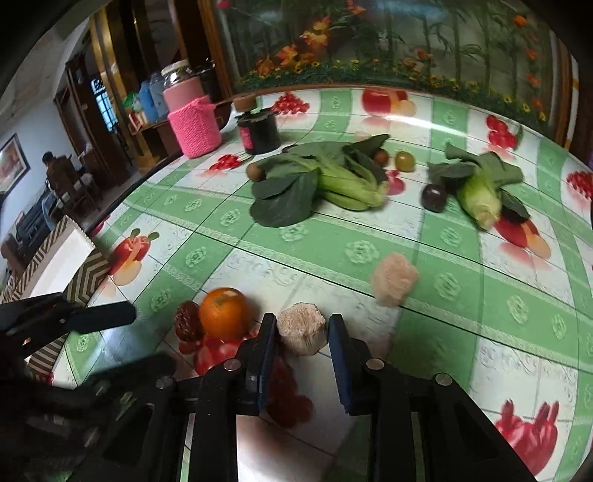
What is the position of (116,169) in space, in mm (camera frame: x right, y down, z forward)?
(-2768, -1447, 2450)

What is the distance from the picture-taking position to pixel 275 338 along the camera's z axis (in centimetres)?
10.9

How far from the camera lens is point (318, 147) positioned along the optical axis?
0.217 meters

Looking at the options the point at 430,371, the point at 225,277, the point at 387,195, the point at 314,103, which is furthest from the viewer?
the point at 314,103

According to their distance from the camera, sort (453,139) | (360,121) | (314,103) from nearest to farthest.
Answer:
(453,139)
(360,121)
(314,103)

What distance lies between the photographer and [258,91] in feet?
3.125

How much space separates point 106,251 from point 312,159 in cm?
28.2

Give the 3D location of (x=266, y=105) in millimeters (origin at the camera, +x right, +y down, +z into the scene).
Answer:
(-65, -327, 388)

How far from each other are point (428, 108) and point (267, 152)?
26.1cm

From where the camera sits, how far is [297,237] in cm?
18.1

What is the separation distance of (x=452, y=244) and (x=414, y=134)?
221 millimetres

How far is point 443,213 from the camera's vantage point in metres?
0.177

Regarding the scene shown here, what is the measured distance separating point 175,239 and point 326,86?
993mm

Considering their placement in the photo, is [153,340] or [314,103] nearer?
[153,340]

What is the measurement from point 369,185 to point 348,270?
7.6 cm

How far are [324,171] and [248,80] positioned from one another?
1266 mm

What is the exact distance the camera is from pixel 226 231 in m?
0.200

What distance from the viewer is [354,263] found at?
0.516 feet

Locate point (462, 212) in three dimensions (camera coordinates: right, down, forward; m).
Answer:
(0.159, -0.050, 0.176)

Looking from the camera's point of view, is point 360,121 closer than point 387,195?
No

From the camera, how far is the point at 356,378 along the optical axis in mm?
73

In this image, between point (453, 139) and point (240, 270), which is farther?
point (453, 139)

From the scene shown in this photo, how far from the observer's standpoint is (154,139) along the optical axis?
147.4 centimetres
